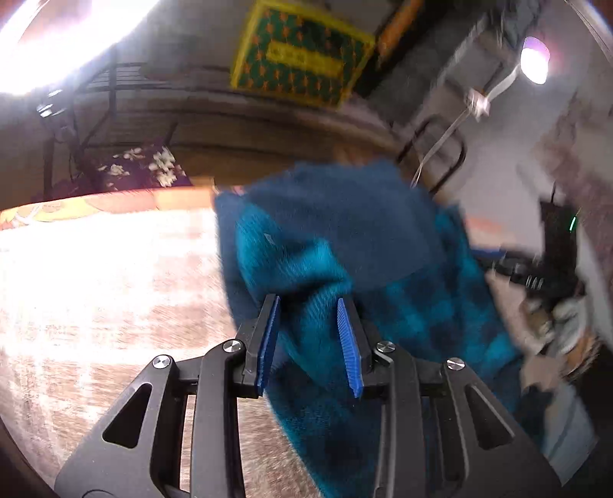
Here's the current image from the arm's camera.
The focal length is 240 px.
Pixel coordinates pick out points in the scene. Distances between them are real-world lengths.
Q1. Tell me how far it is between the point at (123, 158) and the point at (122, 369).
A1. Approx. 41 cm

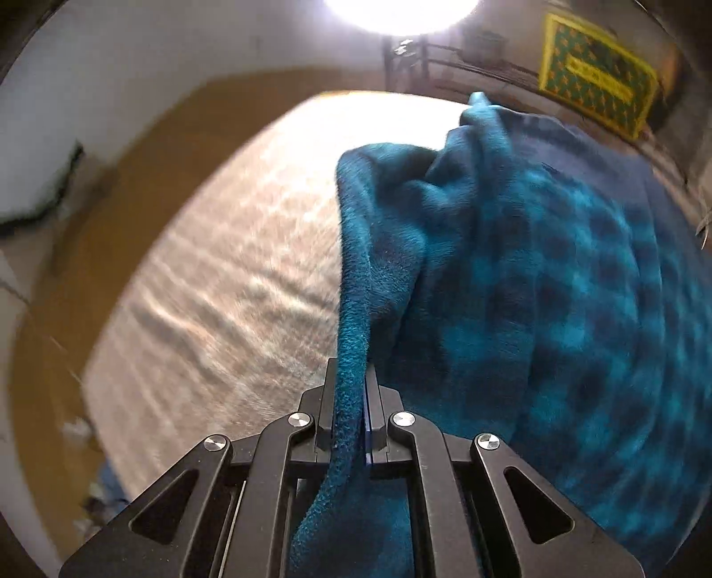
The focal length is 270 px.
Q2. Tell me how far it is between the point at (466, 244) and the point at (345, 196).
A2. Approx. 10 cm

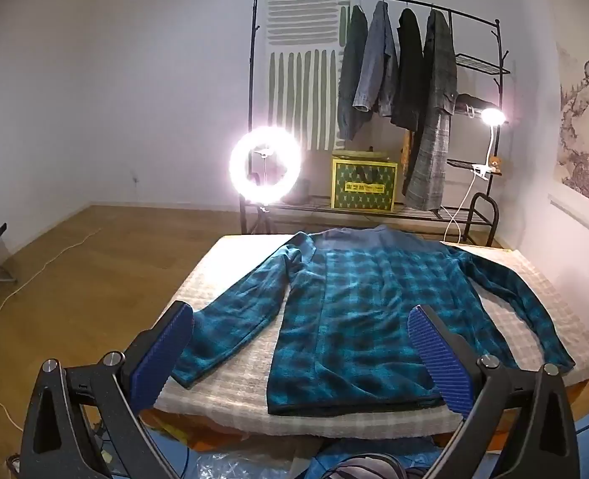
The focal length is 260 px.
Q3. Tell me how far it is between the point at (333, 169) and the point at (120, 62).
A3. Approx. 197 cm

